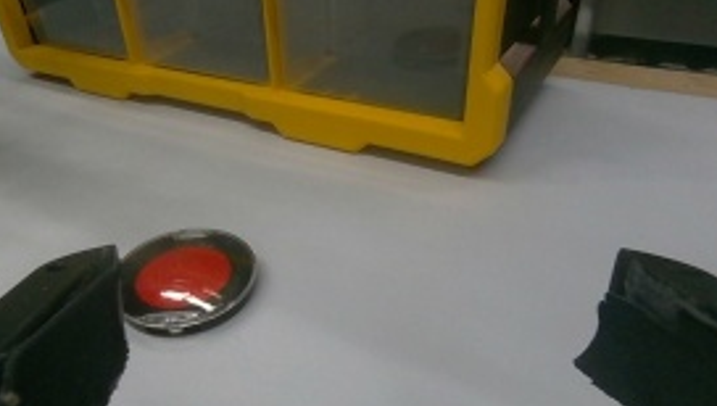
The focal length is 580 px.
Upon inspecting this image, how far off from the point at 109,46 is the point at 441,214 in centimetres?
27.6

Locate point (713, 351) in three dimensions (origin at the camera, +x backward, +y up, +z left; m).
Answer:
(-0.076, -0.019, -0.045)

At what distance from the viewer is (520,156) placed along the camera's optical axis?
0.324 meters

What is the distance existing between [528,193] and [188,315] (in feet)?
0.577

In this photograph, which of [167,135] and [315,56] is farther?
[167,135]

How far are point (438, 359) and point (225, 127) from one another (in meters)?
0.223

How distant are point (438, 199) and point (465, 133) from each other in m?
0.035

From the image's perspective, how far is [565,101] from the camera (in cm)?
38.0

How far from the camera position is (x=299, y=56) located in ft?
1.087

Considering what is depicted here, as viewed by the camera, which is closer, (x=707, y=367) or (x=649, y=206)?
(x=707, y=367)

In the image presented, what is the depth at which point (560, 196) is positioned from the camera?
292 millimetres

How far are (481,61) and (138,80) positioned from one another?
237 mm

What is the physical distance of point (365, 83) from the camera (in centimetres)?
32.1

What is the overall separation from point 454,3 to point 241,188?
0.139 metres

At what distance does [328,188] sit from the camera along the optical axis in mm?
304

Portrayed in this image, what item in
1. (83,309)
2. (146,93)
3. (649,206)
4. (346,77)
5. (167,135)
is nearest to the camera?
(83,309)

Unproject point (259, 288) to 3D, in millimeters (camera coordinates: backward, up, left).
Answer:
(-238, -36, 42)

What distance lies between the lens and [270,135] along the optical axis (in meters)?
0.355

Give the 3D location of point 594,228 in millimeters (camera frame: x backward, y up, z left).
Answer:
(-270, -12, -106)

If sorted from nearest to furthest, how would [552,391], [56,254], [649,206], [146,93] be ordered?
[552,391] → [56,254] → [649,206] → [146,93]

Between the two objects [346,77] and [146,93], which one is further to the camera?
[146,93]

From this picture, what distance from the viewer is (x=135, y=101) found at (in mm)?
406

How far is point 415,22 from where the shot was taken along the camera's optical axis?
290 millimetres
